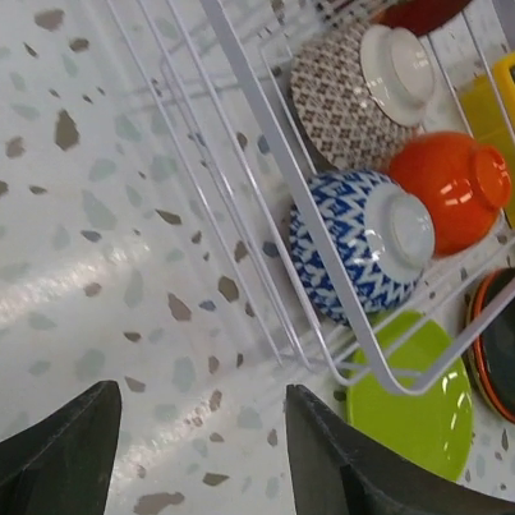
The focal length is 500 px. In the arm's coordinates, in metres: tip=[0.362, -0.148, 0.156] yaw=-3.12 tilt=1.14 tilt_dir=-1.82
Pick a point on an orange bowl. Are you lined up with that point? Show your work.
Orange bowl: at (455, 173)
Spot straight below the gripper: (75, 407)
Gap right in the image ≈ 0.259 m
Gap up in the image ≈ 0.180 m
Image right, in the arm's axes = (cos(yaw), sin(yaw)) = (cos(-3.12), sin(-3.12)) = (-1.000, -0.022)
Image up, in the arm's axes = (-sin(yaw), cos(yaw)) = (0.022, -1.000)
Move = gap right × image right + gap up × image up = 0.259 × (-1.000, -0.022) + 0.180 × (0.022, -1.000) = (-0.255, -0.186) m
Target = tip + move = (0.362, -0.148) + (-0.255, -0.186) = (0.107, -0.334) m
Distance to move = √((-0.255)² + (-0.186)²) = 0.316 m
Lined up (within 0.02 m)? 0.316 ≥ 0.02, so no
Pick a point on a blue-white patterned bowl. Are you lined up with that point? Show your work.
Blue-white patterned bowl: at (381, 229)
Spot straight below the gripper: (75, 407)
Gap right in the image ≈ 0.166 m
Gap up in the image ≈ 0.112 m
Image right, in the arm's axes = (cos(yaw), sin(yaw)) = (cos(-3.12), sin(-3.12)) = (-1.000, -0.022)
Image up, in the arm's axes = (-sin(yaw), cos(yaw)) = (0.022, -1.000)
Move = gap right × image right + gap up × image up = 0.166 × (-1.000, -0.022) + 0.112 × (0.022, -1.000) = (-0.164, -0.116) m
Target = tip + move = (0.362, -0.148) + (-0.164, -0.116) = (0.198, -0.264) m
Distance to move = √((-0.164)² + (-0.116)²) = 0.201 m
Lined up (within 0.02 m)? 0.201 ≥ 0.02, so no
